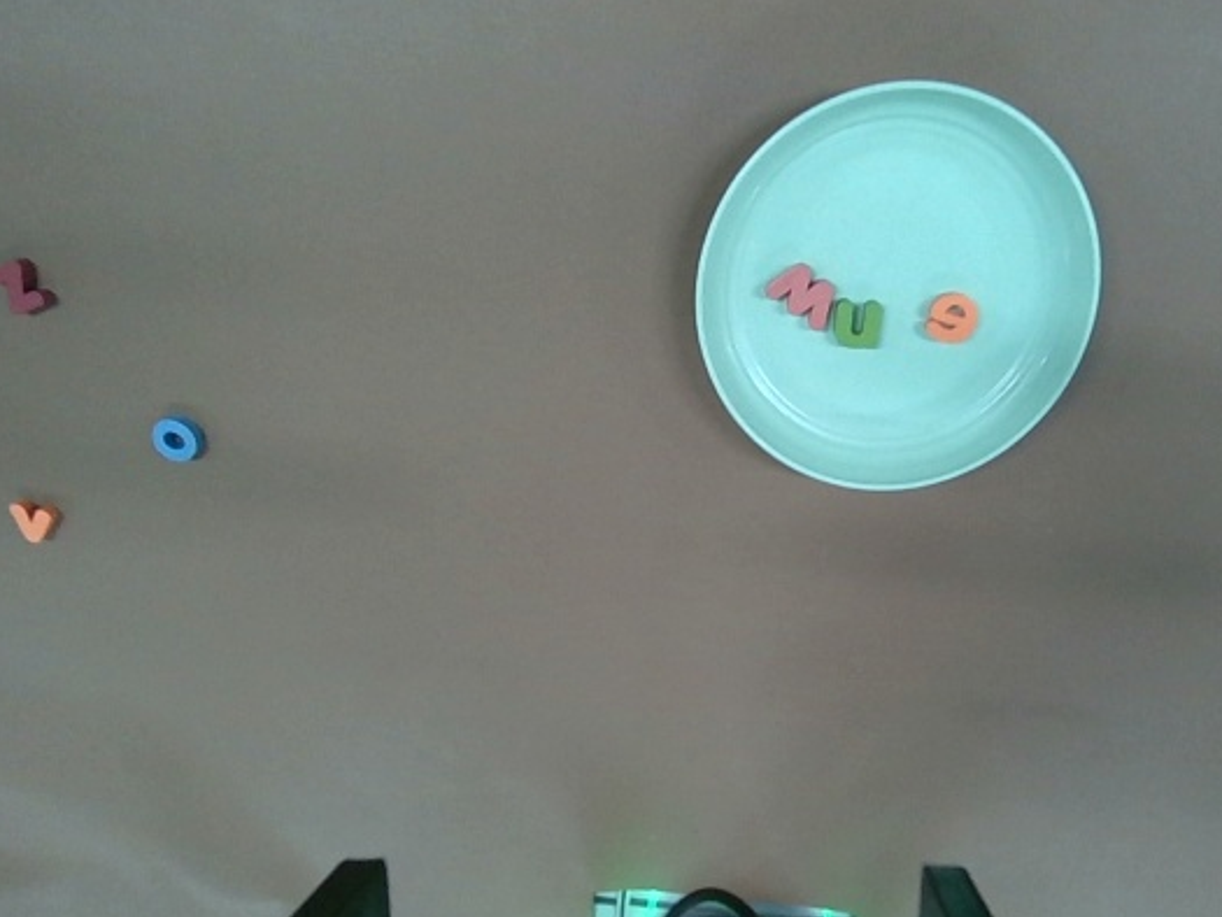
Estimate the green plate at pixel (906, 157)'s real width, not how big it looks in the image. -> 7.8 in
